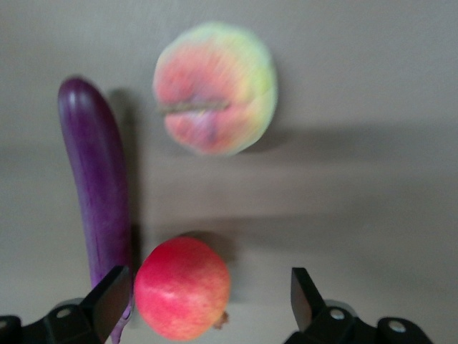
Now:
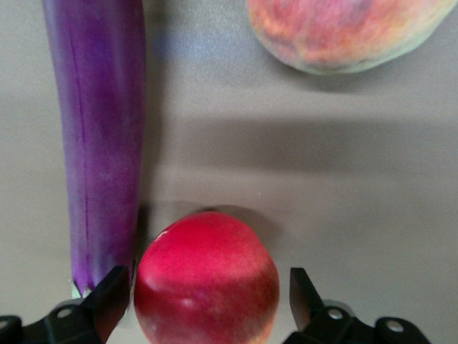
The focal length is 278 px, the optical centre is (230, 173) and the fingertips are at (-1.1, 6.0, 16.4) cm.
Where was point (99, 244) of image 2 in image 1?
[107, 266]
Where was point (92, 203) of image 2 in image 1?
[100, 241]
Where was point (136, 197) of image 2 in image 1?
[128, 233]
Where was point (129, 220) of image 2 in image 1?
[125, 248]
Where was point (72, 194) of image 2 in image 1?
[88, 236]
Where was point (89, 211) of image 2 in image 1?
[99, 246]
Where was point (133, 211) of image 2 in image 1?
[127, 242]
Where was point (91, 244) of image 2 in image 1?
[102, 267]
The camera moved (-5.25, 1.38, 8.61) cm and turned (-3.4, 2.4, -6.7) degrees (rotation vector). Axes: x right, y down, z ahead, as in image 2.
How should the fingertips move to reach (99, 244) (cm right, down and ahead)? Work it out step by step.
In image 1: (107, 266)
Lens distortion: small, but there's too little parallax to triangulate reliably
Depth by eye ~ 15.3 cm
Right of the camera = (x - centre x) * depth / focal length = (99 - 230) * 15.3 / 278 = -7.2 cm
Down from the camera = (y - centre y) * depth / focal length = (244 - 173) * 15.3 / 278 = 3.9 cm
Offset = (right, down, depth) - fingertips = (-7.2, 3.9, 15.3) - (-1.1, 6.0, 16.4) = (-6.1, -2.1, -1.1) cm
Would the fingertips close on that exact spot? no
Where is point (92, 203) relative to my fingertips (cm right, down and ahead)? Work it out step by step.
In image 1: (100, 241)
Lens distortion: small, but there's too little parallax to triangulate reliably
Depth by eye ~ 14.4 cm
Right of the camera = (x - centre x) * depth / focal length = (92 - 230) * 14.4 / 278 = -7.1 cm
Down from the camera = (y - centre y) * depth / focal length = (203 - 173) * 14.4 / 278 = 1.6 cm
Offset = (right, down, depth) - fingertips = (-7.1, 1.6, 14.4) - (-1.1, 6.0, 16.4) = (-6.0, -4.4, -2.0) cm
Would the fingertips close on that exact spot? no
